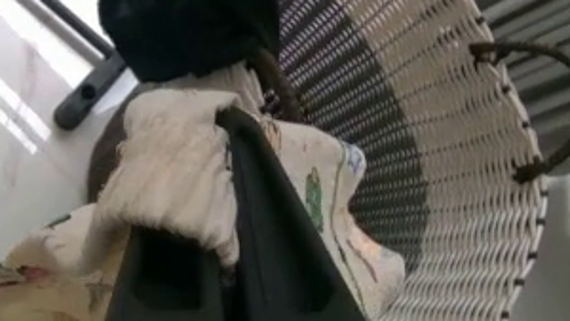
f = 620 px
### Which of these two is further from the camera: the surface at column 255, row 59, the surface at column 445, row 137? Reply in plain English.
My answer is the surface at column 445, row 137.

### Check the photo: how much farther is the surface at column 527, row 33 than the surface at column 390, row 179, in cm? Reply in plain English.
Something like 32.0 cm.

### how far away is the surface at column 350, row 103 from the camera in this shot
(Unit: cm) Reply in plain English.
84.7 cm.

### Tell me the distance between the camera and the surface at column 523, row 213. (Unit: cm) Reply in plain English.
Roughly 67.9 cm from the viewpoint.

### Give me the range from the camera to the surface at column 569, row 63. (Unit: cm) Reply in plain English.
Somewhere near 67.0 cm.

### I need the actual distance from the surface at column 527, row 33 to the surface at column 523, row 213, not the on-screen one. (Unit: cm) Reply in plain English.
The distance is about 57.0 cm.

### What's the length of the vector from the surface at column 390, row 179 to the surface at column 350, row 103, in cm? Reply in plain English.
Just about 11.2 cm.

